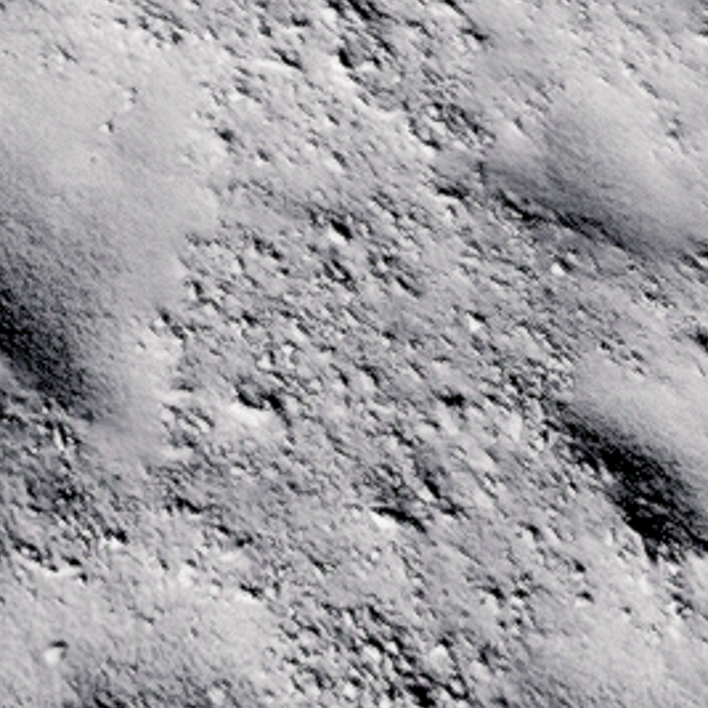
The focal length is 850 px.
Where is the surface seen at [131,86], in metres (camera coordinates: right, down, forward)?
(-0.96, -1.16, 3.44)

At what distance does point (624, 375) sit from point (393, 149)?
1.28m

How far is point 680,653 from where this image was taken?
335 cm

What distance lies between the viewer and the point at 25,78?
3.28 m

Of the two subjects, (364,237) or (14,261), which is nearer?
(14,261)

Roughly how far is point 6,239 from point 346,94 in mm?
1691

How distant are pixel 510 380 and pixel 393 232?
726 millimetres

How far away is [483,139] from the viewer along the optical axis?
4.00 m

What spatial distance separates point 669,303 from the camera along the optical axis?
3959 millimetres

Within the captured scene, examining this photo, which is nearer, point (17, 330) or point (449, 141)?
point (17, 330)

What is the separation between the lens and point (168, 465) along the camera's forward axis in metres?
2.95

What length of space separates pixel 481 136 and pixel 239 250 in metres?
1.36

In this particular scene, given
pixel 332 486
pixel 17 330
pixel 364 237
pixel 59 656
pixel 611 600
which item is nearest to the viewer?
pixel 59 656

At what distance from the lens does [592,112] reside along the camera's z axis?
4.27 meters

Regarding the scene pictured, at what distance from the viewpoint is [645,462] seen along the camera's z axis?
360cm

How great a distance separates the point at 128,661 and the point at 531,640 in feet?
4.29

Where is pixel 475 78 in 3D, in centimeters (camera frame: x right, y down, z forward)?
(57, -134, 410)

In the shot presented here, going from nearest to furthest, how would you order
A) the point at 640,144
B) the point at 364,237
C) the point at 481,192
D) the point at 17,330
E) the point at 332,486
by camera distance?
1. the point at 17,330
2. the point at 332,486
3. the point at 364,237
4. the point at 481,192
5. the point at 640,144

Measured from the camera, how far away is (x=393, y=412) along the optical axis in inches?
131

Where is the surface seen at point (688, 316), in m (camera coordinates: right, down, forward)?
(1.34, -0.21, 3.96)

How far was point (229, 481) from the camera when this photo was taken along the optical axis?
300cm

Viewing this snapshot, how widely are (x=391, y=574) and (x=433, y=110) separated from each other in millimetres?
2039
